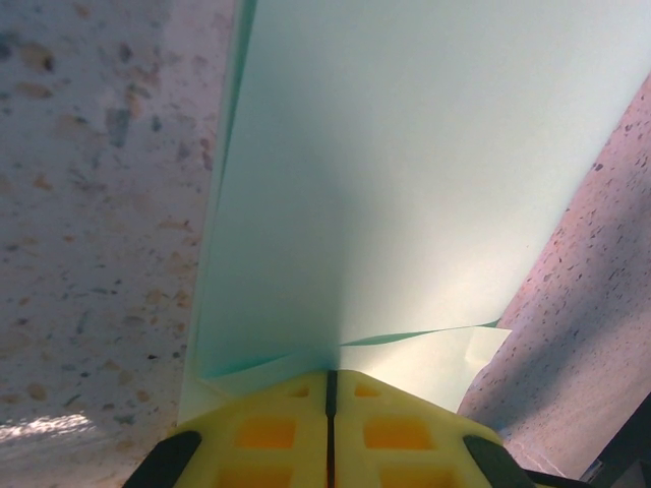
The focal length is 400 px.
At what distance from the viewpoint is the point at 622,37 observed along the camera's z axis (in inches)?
3.52

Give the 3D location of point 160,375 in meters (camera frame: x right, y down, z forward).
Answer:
(-0.028, 0.022, 0.067)

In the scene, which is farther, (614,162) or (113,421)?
(614,162)

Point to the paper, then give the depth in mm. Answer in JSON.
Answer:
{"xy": [408, 153], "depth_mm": 72}

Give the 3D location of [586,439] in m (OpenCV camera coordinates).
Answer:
(0.252, 0.189, 0.378)

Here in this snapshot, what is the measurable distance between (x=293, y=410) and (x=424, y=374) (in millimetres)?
64

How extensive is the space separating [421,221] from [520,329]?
0.283ft

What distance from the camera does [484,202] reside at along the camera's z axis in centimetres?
9.4

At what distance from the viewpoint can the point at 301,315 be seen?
79 mm

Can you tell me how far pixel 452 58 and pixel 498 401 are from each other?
15.5 centimetres

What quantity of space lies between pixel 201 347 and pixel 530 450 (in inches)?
10.91

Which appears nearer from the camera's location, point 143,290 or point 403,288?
point 143,290

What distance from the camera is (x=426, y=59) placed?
0.211 feet

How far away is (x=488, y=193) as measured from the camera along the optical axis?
9.3 centimetres

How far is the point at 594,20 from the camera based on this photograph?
8.2 cm

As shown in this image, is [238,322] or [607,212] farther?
[607,212]

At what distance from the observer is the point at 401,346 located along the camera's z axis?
0.106 meters

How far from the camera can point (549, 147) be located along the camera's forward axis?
3.79 inches
